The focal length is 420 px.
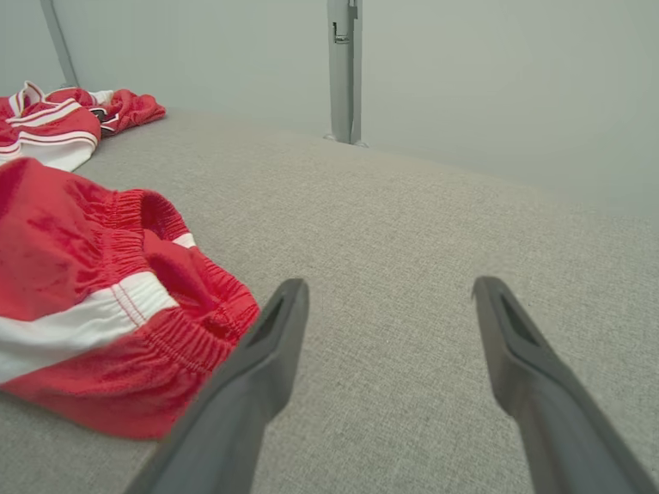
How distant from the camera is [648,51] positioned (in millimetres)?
505

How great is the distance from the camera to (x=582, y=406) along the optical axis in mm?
64

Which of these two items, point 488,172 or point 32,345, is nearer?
point 32,345

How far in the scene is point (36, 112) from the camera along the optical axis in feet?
1.614

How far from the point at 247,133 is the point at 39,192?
0.324 meters

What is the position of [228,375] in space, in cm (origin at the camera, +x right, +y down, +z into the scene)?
(-1.8, 2.3, 7.7)

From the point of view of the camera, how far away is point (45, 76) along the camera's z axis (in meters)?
1.221

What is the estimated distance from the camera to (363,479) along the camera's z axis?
17.0 centimetres

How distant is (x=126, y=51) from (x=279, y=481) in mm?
1180

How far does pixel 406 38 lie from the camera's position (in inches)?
27.28

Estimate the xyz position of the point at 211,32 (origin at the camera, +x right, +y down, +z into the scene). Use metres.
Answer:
(-0.240, -0.443, 0.910)

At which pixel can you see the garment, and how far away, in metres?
(51,291), 0.193 metres

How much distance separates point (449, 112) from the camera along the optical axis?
2.312 ft

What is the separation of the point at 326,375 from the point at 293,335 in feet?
0.417

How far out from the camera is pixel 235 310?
8.80 inches

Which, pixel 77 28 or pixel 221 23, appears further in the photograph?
pixel 77 28

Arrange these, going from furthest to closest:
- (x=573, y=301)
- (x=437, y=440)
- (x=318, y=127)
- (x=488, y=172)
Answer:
(x=318, y=127)
(x=488, y=172)
(x=573, y=301)
(x=437, y=440)

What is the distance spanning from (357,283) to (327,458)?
0.353 feet
